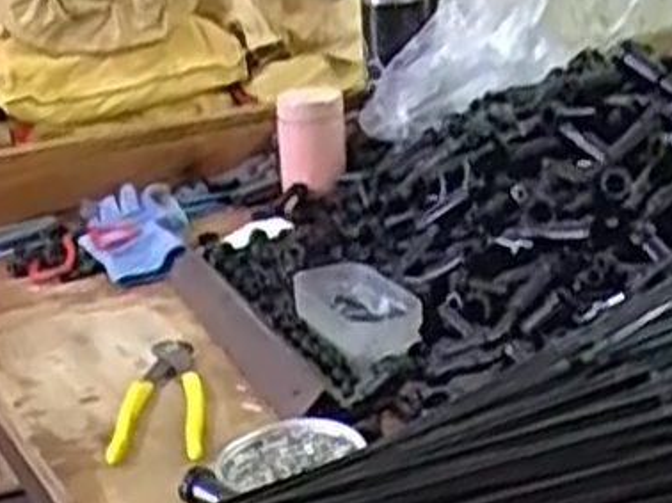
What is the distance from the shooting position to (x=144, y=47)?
2170mm

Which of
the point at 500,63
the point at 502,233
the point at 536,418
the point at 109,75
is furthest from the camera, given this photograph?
the point at 109,75

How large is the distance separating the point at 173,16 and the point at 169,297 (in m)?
1.253

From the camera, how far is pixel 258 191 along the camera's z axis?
4.225 ft

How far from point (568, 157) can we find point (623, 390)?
1.378 feet

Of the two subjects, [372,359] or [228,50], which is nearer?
[372,359]

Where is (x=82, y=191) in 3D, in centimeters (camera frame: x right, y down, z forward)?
(-24.8, -5.9, 124.6)

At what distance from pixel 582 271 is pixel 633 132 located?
0.489 feet

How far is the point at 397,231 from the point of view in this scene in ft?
3.434

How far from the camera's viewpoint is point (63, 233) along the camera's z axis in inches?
45.61

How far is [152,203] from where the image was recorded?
1.159 meters

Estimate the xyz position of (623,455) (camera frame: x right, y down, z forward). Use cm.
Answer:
(12.9, 9.2, 58.2)

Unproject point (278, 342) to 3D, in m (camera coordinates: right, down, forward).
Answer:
(-0.043, 0.067, 0.946)

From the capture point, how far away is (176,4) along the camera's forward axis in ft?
7.235

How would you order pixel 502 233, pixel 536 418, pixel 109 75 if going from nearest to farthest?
1. pixel 536 418
2. pixel 502 233
3. pixel 109 75

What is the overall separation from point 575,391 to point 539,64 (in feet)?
1.984

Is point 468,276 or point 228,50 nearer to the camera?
point 468,276

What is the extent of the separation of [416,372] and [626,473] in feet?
0.952

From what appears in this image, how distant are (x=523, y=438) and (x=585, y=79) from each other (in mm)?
524

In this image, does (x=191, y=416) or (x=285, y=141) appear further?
(x=285, y=141)

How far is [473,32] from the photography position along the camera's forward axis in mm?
1172

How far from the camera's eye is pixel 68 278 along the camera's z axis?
3.599ft

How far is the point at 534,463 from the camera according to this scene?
0.580 m
